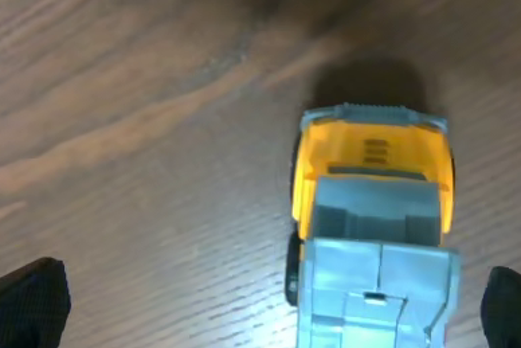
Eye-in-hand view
Sideways move to line up with the toy truck, please. Reply in plain English. Around 0.030 m to the right.
Checking: how far is the toy truck from my camera right now? Reply in plain English. 0.126 m, roughly.
